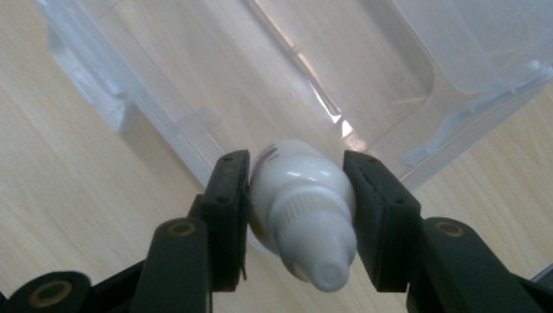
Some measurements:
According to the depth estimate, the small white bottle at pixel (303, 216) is 0.073 meters from the camera.
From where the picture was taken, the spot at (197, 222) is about 0.071 meters away.
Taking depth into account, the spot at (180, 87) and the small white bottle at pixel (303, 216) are 0.209 meters apart.
